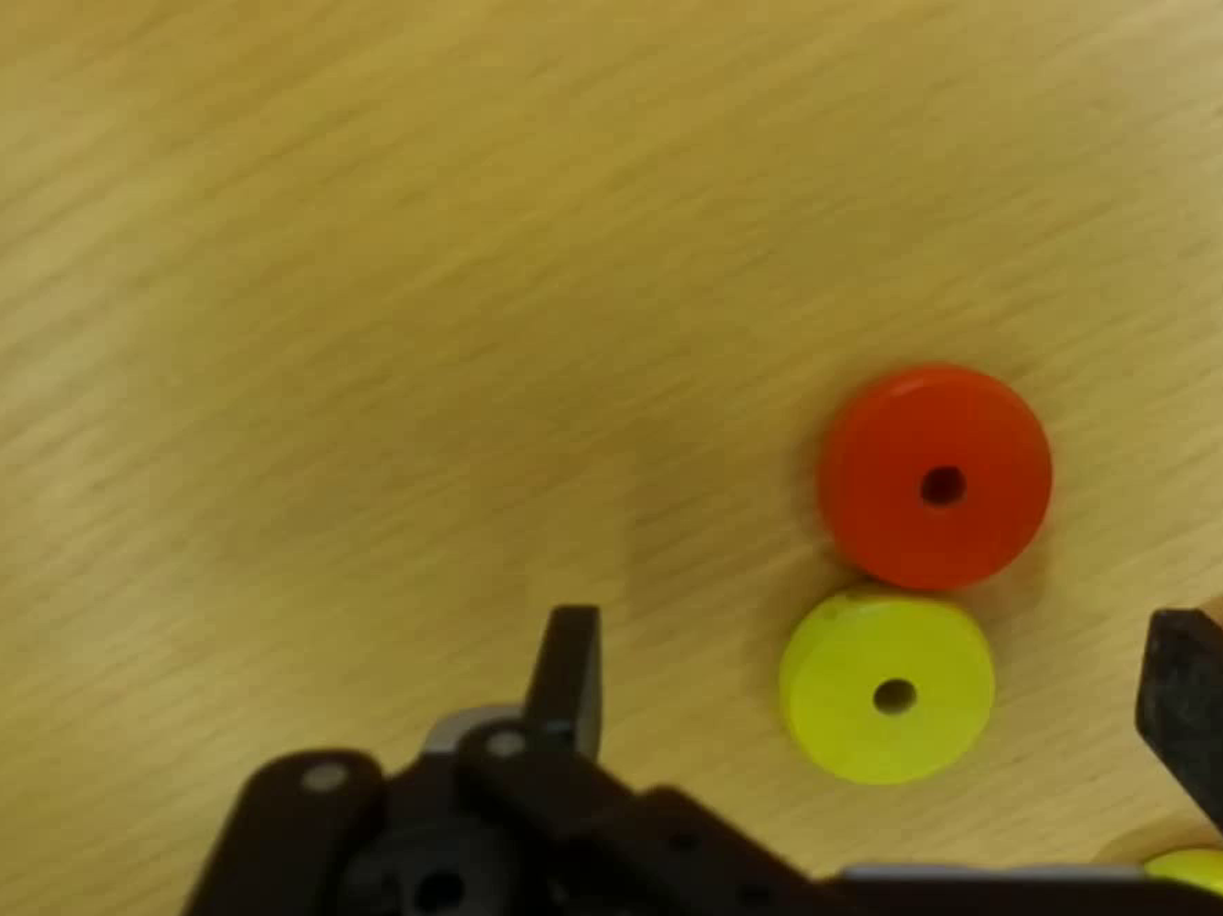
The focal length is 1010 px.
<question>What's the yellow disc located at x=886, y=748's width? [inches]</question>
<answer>1.5</answer>
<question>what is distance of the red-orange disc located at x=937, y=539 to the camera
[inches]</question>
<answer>6.4</answer>
